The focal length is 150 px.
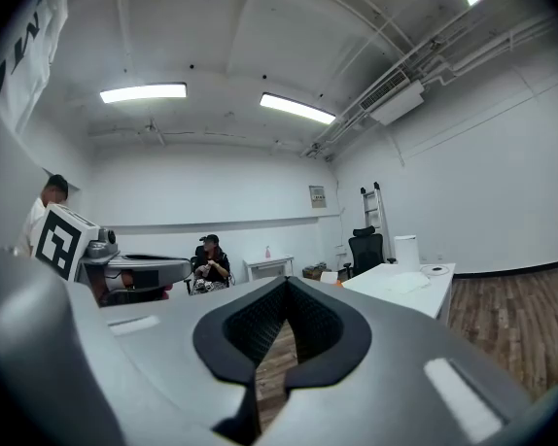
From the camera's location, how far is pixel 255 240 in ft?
8.428

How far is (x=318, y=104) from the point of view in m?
1.932

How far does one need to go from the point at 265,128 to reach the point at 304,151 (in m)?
0.916

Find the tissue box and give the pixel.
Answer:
(330, 277)

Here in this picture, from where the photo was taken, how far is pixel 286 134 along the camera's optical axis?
100.82 inches

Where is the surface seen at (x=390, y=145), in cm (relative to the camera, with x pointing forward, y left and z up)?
(188.5, -188.8, 129.8)

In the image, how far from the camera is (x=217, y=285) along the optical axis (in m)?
1.642

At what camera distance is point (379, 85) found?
1143mm

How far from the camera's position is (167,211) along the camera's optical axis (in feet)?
6.774

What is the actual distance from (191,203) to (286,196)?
5.525 ft

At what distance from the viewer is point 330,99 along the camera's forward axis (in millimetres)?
1822

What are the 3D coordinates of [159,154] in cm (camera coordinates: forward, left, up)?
(205.9, 212.2, 112.6)

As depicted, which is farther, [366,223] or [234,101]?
[366,223]

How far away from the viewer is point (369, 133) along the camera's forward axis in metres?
2.181

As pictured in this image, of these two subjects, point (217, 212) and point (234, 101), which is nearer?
point (234, 101)

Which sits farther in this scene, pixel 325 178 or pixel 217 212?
pixel 325 178

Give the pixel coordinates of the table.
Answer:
(424,297)

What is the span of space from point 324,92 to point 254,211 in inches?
89.32

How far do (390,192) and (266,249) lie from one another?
7.568 feet
